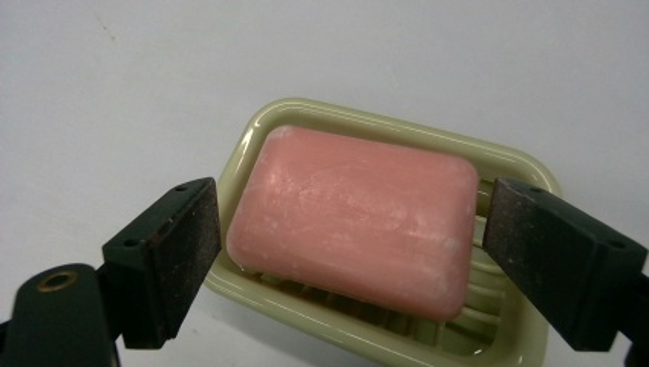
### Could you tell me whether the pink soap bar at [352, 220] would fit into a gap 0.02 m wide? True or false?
False

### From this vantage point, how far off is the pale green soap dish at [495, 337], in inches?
4.3 in.

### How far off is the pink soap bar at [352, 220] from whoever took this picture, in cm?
I'd say 10.6 cm.

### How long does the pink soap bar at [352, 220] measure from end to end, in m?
around 0.076 m

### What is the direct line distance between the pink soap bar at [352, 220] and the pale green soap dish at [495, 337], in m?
roughly 0.061 m

